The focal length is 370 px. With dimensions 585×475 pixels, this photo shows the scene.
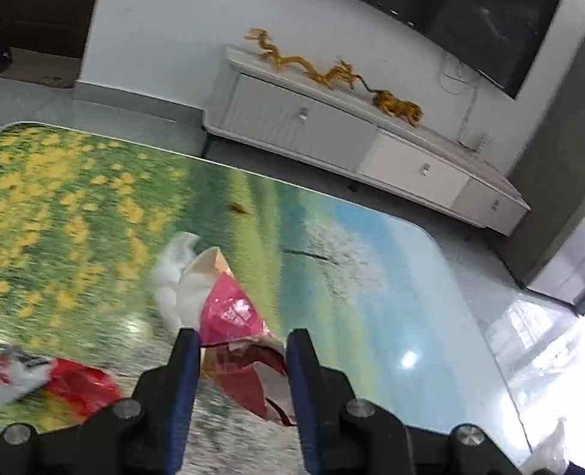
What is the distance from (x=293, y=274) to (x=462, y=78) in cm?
179.3

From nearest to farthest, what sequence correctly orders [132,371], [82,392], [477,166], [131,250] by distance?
1. [82,392]
2. [132,371]
3. [131,250]
4. [477,166]

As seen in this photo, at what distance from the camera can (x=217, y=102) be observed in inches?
50.30

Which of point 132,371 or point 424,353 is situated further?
point 424,353

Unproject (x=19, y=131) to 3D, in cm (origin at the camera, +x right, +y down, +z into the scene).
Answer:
(-29.9, -12.2, 31.6)

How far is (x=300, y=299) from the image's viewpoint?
30.9 centimetres

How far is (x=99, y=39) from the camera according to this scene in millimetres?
1249

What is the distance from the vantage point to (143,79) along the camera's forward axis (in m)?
1.412

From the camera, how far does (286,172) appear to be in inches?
61.74

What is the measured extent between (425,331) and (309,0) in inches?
56.35

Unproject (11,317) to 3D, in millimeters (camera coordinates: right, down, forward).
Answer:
(-173, 51, 177)

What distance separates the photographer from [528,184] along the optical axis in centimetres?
193.4

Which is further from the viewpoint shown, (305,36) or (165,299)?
(305,36)

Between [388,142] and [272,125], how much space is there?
0.498 meters

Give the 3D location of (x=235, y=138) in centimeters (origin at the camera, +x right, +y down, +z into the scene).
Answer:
(-21.1, -37.6, 135.3)

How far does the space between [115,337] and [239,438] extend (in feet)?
0.324

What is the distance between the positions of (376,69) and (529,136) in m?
1.190

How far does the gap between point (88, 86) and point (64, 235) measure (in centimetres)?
148.7

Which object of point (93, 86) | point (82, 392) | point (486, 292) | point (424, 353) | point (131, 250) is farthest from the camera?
point (486, 292)

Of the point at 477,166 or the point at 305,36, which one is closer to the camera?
the point at 305,36

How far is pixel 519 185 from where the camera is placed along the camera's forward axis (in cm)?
199.5

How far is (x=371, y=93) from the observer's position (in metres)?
1.555

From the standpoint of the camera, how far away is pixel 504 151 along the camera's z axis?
1.970m
